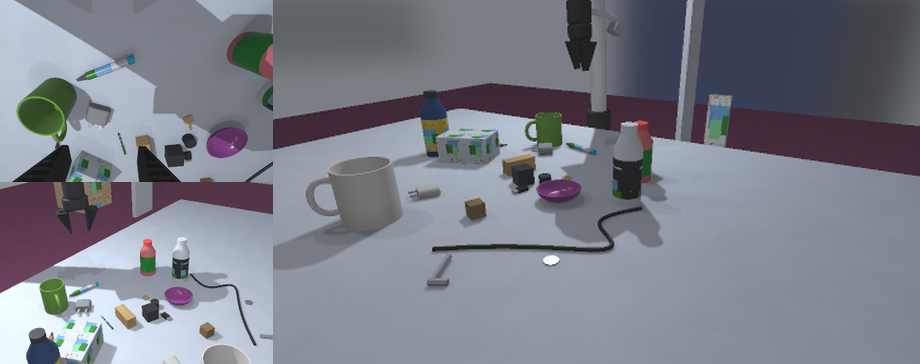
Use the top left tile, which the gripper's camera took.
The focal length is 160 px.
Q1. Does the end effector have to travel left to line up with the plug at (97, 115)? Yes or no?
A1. yes

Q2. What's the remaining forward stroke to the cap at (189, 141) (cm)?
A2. 18.5 cm

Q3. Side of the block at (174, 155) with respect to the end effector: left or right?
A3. right

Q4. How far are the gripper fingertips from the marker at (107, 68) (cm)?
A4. 19.5 cm

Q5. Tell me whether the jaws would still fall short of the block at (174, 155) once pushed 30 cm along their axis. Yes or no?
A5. no

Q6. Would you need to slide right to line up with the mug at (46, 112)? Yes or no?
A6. no

